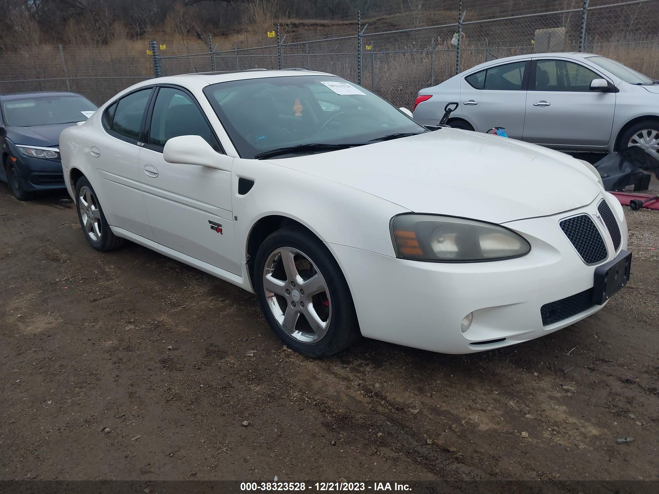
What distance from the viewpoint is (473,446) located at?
7.54 feet

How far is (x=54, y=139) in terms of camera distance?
7.53 meters

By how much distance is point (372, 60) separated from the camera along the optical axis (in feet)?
43.2

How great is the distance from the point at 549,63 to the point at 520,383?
6032 mm

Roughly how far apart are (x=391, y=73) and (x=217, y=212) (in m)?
12.3

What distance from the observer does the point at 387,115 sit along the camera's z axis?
4.04m

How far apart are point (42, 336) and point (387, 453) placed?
8.31ft

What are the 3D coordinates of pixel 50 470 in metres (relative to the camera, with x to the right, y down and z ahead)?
(-1.20, 0.96, 2.31)

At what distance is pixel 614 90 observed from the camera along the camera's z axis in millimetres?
6836

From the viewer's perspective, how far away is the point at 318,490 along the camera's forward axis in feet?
6.95

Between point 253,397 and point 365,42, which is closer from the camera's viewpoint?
point 253,397

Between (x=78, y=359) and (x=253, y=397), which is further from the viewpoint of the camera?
(x=78, y=359)

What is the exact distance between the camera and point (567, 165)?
3.28m

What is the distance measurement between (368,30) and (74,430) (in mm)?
37064

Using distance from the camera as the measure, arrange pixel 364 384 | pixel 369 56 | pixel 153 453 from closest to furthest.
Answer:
pixel 153 453 → pixel 364 384 → pixel 369 56

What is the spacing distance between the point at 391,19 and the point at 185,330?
33.2m

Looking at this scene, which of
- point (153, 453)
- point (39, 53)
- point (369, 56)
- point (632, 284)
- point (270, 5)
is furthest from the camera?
point (270, 5)

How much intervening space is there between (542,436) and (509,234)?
90cm

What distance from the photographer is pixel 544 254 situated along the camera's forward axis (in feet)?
8.16

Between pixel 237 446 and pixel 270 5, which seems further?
pixel 270 5

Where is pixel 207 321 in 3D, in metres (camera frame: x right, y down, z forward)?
(-0.83, 0.51, 3.65)

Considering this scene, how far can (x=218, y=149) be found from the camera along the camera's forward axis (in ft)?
11.0

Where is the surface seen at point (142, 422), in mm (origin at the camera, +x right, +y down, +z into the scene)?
(-906, 851, 2598)
